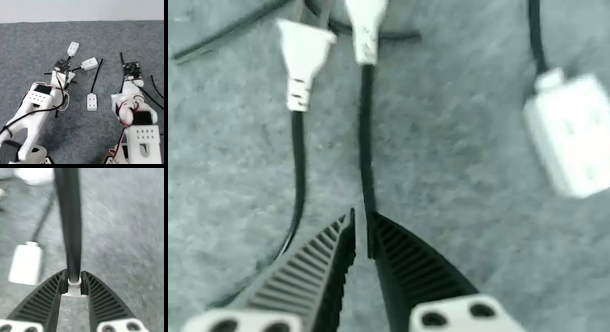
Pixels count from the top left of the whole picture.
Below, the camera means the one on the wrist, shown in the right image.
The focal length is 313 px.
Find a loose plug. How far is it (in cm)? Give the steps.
Position in the image: (304, 59)
Edges: (287, 106), (308, 25)
Size in pixels = √((308 − 287)² + (106 − 25)²) = 84 px
Actual size ≈ 3.2 cm
Depth = focal length × actual size / size in pixels = 313 × 3.2 / 84 = 11.9 cm
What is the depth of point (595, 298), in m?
0.147
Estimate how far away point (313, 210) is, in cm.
13.6
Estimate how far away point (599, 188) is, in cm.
12.5
